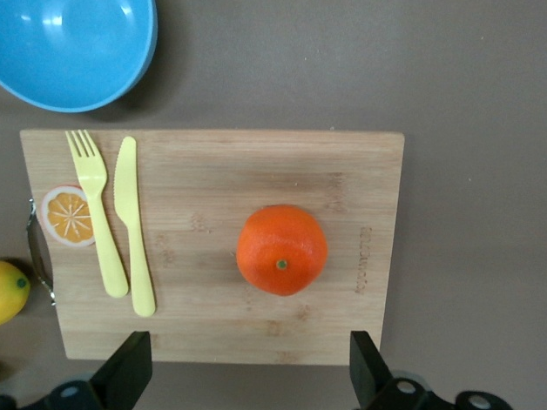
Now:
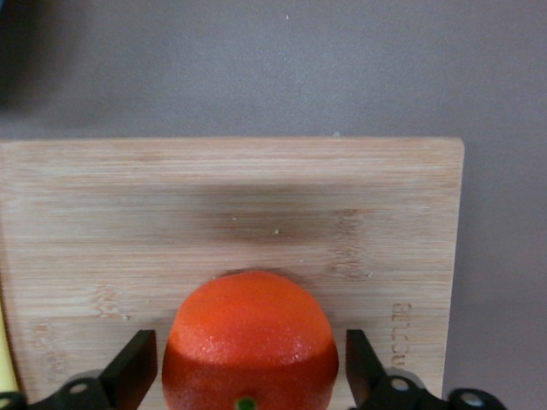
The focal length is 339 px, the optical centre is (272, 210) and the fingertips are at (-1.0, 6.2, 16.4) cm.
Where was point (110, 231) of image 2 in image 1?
[201, 182]
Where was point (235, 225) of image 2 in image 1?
[272, 179]
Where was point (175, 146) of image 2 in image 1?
[240, 135]
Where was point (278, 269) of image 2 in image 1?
[296, 205]
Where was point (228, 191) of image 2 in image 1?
[269, 161]
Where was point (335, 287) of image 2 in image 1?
[328, 217]
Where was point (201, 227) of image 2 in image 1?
[253, 181]
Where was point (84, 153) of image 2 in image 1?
[189, 138]
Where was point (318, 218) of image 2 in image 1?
[319, 177]
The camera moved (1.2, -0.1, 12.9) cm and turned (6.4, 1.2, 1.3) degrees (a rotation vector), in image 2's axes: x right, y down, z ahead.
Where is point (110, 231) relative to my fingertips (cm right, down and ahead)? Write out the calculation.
In image 1: (201, 182)
Lens distortion: small
Without the rotation = (201, 182) rotated by (-6.4, -1.2, -1.3) degrees = (194, 222)
Shift in x = 194 - 110 = 84 px
Pixels from centre = 194 - 272 = -78 px
Depth = (focal length * move right - pixels from centre * move ahead) / shift = (339 * 1.2 - (-78) * 12.9) / 84 = (406.8 - (-1006.2)) / 84 = 1413 / 84 = 16.8 cm
Right of the camera = (x - centre x) * depth / focal length = (110 - 272) * 16.8 / 339 = -8.0 cm
Down from the camera = (y - centre y) * depth / focal length = (231 - 210) * 16.8 / 339 = 1.0 cm
Offset = (right, down, depth) - fingertips = (-8.0, 1.0, 16.8) - (-1.0, 6.2, 16.4) = (-7.0, -5.2, 0.4) cm
Would the fingertips close on that exact spot? no
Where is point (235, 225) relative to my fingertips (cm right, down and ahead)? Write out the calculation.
In image 1: (272, 179)
Lens distortion: small
Without the rotation = (272, 179) rotated by (-6.4, -1.2, -1.3) degrees = (265, 217)
Shift in x = 265 - 235 = 30 px
Pixels from centre = 265 - 272 = -7 px
Depth = (focal length * move right - pixels from centre * move ahead) / shift = (339 * 1.2 - (-7) * 12.9) / 30 = (406.8 - (-90.3)) / 30 = 497.1 / 30 = 16.6 cm
Right of the camera = (x - centre x) * depth / focal length = (235 - 272) * 16.6 / 339 = -1.8 cm
Down from the camera = (y - centre y) * depth / focal length = (225 - 210) * 16.6 / 339 = 0.7 cm
Offset = (right, down, depth) - fingertips = (-1.8, 0.7, 16.6) - (-1.0, 6.2, 16.4) = (-0.8, -5.5, 0.2) cm
Would the fingertips close on that exact spot? no
